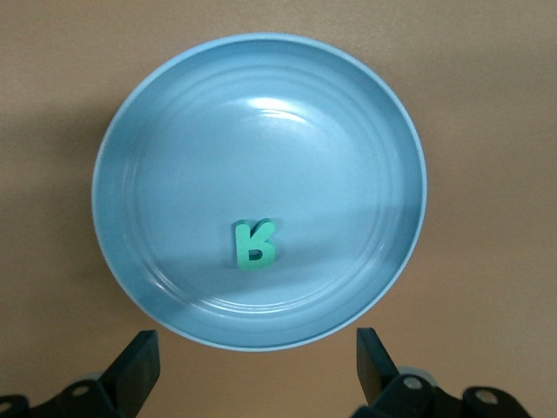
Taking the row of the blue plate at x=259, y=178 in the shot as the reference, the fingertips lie below it.
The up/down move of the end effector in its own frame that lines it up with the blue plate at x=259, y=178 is 0.074 meters up.
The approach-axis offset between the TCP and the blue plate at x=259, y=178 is 0.056 meters.
